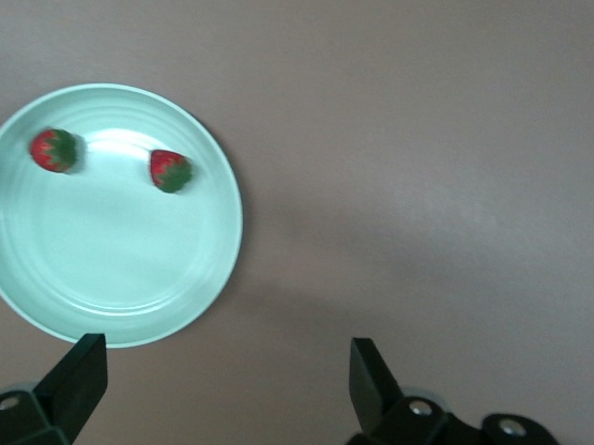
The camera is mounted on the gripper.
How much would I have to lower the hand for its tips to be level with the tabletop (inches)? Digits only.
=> 7.1
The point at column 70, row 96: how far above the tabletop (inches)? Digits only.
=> 0.9
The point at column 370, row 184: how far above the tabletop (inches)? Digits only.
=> 0.0
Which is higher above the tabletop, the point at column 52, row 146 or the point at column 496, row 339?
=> point at column 52, row 146
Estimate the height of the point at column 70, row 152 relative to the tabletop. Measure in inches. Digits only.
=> 0.8
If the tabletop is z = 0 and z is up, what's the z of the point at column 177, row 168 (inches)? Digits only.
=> 1.2
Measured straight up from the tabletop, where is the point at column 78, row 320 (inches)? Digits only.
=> 0.6
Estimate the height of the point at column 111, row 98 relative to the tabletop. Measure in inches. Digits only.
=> 0.6
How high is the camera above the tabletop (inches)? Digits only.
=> 13.2
